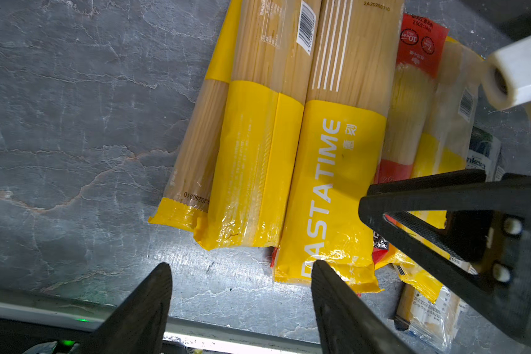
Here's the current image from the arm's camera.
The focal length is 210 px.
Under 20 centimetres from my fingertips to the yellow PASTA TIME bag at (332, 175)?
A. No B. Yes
B
